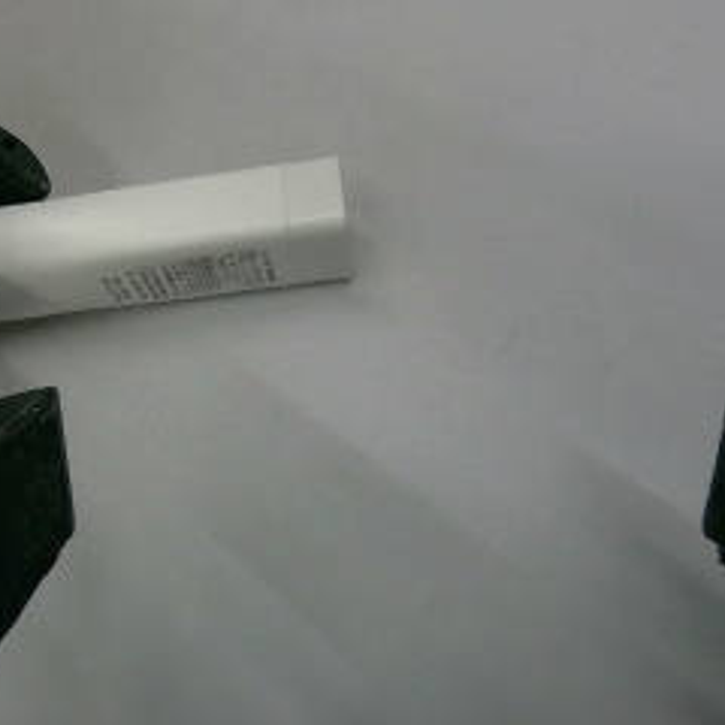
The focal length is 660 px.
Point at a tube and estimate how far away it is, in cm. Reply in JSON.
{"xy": [140, 240], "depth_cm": 13.0}
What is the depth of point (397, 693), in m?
0.105
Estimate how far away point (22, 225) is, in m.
0.133
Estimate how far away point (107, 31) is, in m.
0.196
